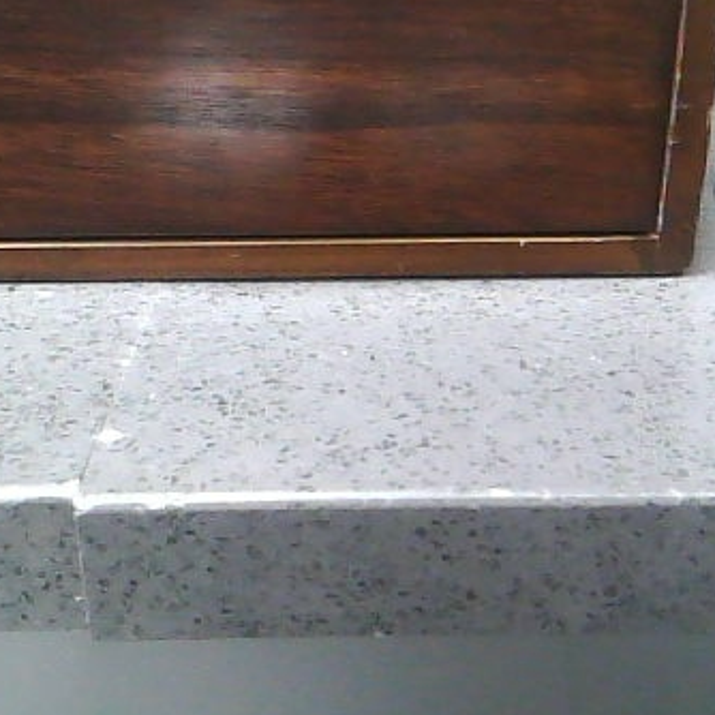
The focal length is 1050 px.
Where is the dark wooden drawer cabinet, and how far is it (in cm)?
(487, 39), 31.8 cm
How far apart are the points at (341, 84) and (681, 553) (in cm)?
16.9
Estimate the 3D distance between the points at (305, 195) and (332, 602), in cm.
13.9
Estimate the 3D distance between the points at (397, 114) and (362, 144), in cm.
1.4
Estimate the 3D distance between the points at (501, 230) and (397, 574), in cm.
13.5
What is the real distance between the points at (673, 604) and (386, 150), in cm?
15.9
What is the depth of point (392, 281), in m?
0.347
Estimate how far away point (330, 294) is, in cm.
34.8
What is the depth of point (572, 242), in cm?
34.2
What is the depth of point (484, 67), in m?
0.322
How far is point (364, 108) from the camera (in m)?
0.328
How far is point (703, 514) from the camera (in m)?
0.238
